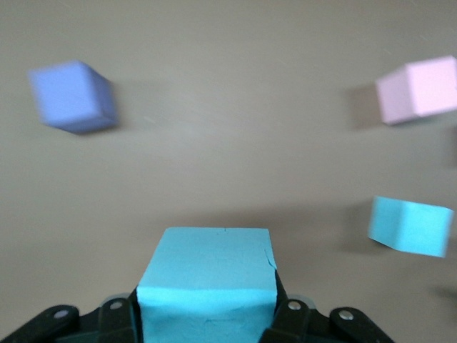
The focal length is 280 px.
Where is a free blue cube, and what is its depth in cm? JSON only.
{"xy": [410, 225], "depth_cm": 33.0}
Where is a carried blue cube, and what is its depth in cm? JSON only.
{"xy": [208, 285], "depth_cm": 11.9}
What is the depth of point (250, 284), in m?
0.120
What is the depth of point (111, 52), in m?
0.357
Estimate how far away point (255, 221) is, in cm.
37.8
